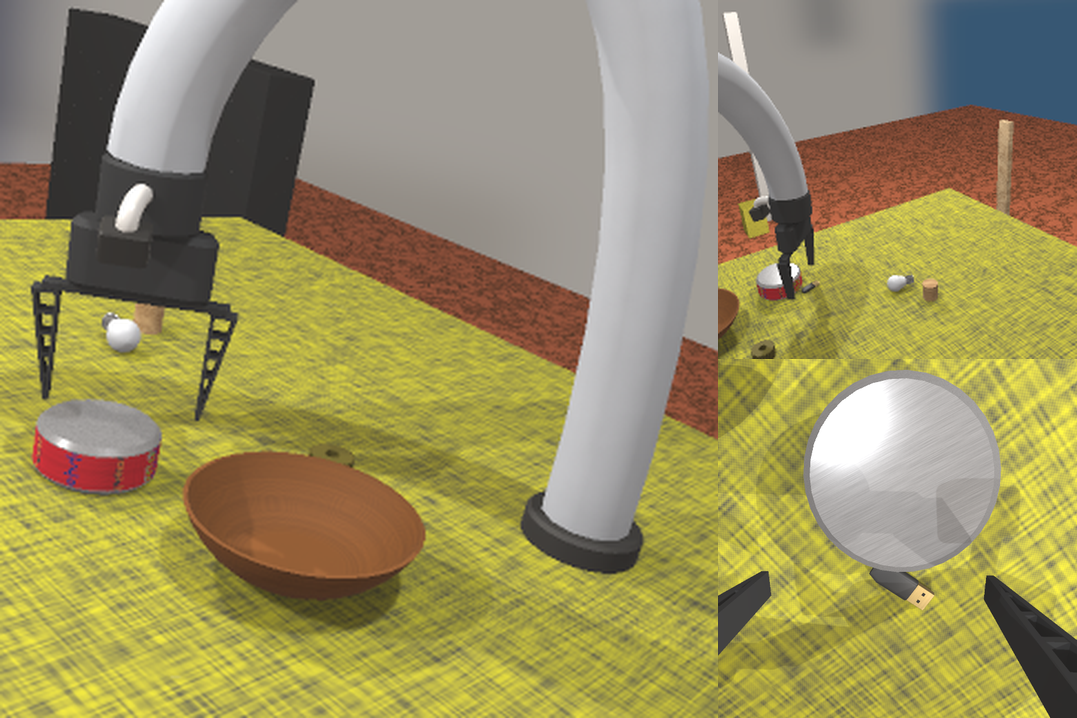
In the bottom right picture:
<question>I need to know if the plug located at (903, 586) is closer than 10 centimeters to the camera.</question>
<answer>No</answer>
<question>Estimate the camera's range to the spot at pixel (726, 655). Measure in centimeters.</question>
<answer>18.3</answer>
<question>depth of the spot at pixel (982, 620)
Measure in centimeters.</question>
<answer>17.3</answer>
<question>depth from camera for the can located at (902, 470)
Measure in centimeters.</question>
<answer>11.7</answer>
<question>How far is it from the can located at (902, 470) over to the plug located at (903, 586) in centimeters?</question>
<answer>7.1</answer>
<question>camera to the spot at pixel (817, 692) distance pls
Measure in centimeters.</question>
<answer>19.0</answer>
